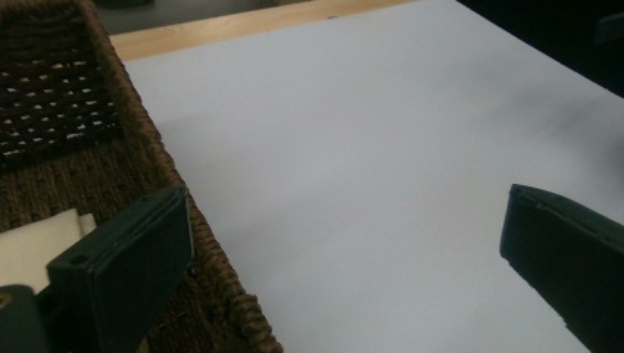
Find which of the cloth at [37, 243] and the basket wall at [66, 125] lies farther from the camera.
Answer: The basket wall, I'd say.
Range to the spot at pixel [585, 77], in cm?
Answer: It's about 50.2 cm away.
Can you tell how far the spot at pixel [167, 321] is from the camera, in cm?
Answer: It's 20.5 cm away.
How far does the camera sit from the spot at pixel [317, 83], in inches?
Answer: It's about 15.2 in away.
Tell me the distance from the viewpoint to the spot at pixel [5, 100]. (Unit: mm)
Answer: Approximately 224 mm.
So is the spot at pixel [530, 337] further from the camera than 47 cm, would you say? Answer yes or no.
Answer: No.
